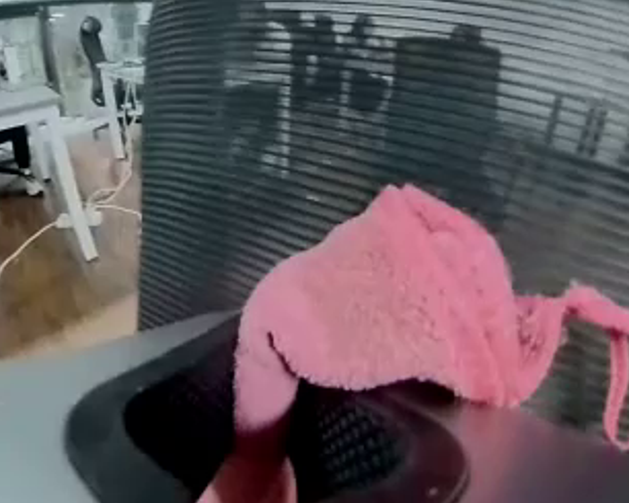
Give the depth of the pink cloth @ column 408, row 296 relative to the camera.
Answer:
8.5 cm.
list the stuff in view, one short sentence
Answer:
A fuzzy pink cloth with a strap, a black piece with mesh, a dark ribbed panel, white-legged tables, chairs and white cables on the floor.
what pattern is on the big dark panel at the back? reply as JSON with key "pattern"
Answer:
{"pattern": "horizontal lines"}
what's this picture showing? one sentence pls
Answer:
A fuzzy pink cloth item is draped over a black mesh piece in front of a dark ribbed panel, with office tables and a wood floor in the background.
